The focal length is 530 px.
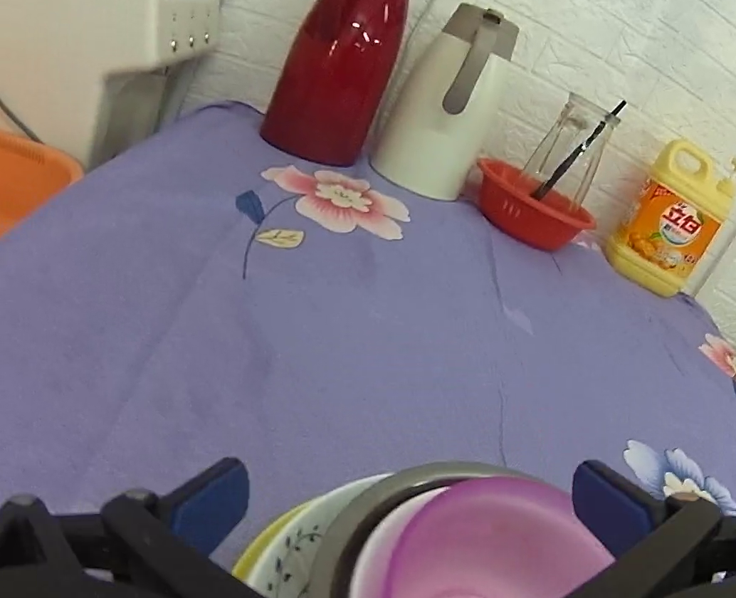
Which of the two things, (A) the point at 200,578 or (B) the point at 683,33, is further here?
(B) the point at 683,33

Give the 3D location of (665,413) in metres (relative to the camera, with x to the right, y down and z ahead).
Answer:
(0.274, 0.104, 0.428)

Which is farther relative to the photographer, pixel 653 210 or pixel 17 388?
pixel 653 210

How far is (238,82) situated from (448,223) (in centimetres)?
41.0

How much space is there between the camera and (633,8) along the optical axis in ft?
2.10

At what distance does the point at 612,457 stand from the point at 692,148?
56.6 cm

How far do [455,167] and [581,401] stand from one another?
1.201ft

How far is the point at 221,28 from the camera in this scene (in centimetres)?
70.8

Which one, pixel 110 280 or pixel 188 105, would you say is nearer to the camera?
pixel 110 280

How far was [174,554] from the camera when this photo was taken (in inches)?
2.86

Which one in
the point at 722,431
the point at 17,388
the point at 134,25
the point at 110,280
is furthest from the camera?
the point at 134,25

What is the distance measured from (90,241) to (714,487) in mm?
517

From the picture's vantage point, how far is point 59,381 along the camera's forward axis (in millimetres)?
227

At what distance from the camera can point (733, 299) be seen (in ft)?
2.84

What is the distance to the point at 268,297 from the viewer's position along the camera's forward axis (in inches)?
13.83

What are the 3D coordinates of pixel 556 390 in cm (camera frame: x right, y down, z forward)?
(14.7, 7.1, 39.1)

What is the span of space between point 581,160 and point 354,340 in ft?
1.48

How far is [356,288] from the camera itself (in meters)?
0.41

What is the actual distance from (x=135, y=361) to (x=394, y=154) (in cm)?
47.8

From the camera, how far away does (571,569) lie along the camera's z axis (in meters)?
0.15

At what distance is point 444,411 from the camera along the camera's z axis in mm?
320

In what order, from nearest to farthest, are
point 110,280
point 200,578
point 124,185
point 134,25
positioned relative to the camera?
point 200,578, point 110,280, point 124,185, point 134,25

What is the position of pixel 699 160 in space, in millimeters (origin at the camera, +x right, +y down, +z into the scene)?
(494, -221, 672)
